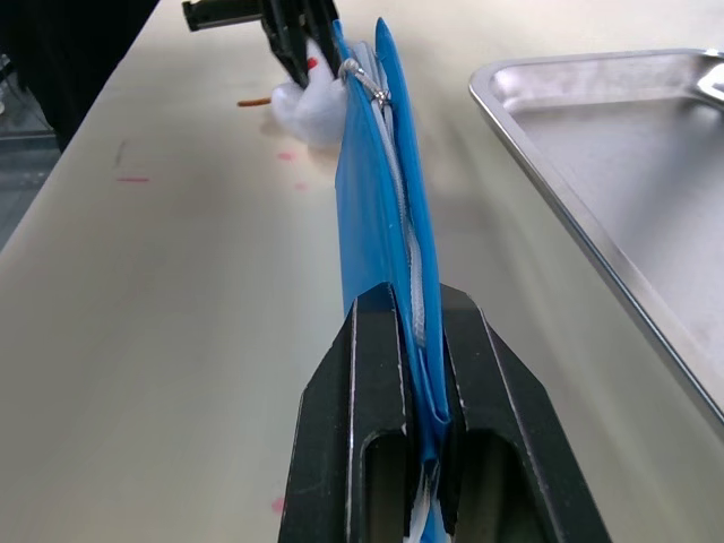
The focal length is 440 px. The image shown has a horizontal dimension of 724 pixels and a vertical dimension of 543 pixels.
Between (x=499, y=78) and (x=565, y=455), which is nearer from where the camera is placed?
(x=565, y=455)

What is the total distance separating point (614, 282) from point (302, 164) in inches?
6.63

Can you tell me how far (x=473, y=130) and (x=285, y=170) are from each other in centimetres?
12.0

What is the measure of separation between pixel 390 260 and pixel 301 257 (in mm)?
119

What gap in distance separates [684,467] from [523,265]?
94mm

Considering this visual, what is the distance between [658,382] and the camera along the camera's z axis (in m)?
0.159

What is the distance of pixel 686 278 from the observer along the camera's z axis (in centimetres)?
19.6

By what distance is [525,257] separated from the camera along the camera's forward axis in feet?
0.668

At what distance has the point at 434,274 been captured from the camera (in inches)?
3.03

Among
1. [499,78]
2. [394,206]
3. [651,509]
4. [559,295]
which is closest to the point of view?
[394,206]

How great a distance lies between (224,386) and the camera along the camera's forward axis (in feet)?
0.503

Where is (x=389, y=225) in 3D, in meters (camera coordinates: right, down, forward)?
(0.005, -0.009, 0.089)

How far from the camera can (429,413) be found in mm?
63

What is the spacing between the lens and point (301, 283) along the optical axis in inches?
7.41

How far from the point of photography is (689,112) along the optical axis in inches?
11.56

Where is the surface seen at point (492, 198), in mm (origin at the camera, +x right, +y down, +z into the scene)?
(69, -37, 234)

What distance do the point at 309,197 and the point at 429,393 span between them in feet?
0.590

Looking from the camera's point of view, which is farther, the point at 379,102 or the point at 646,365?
the point at 646,365

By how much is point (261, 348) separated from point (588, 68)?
263mm

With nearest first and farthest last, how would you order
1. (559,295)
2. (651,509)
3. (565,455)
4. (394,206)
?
(565,455) → (394,206) → (651,509) → (559,295)

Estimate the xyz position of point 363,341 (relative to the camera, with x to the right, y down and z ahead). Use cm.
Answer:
(0.0, 1.1, 6.9)

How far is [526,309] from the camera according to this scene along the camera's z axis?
181 millimetres

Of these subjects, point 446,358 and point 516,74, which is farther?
point 516,74
